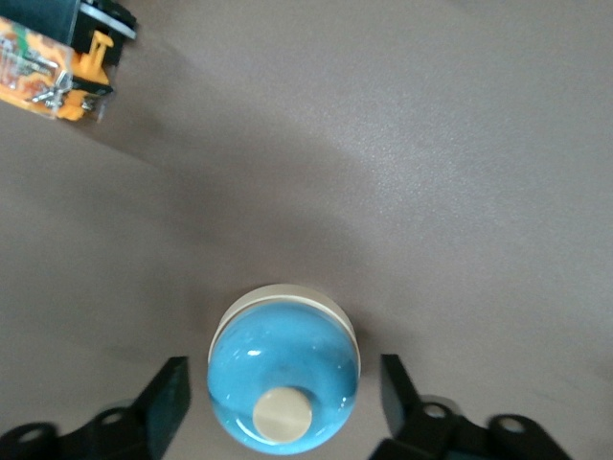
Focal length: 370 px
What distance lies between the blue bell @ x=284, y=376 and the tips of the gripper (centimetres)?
3.9 cm
